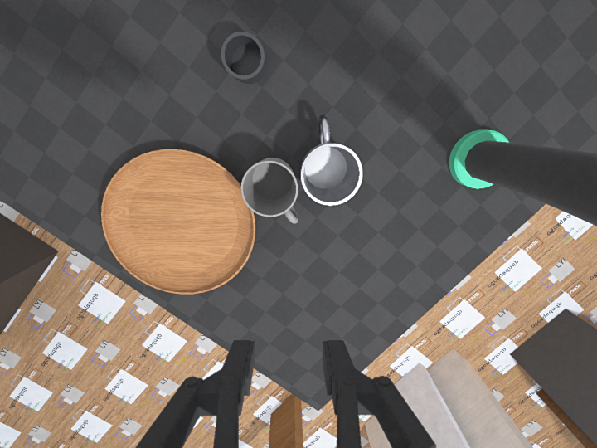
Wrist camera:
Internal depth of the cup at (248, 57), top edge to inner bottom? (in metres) 0.05 metres
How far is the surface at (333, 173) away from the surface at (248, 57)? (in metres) 0.21 metres
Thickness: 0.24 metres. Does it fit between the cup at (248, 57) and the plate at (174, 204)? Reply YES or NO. NO
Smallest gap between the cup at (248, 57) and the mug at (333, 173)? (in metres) 0.10 metres
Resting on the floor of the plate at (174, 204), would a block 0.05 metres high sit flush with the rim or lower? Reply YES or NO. NO
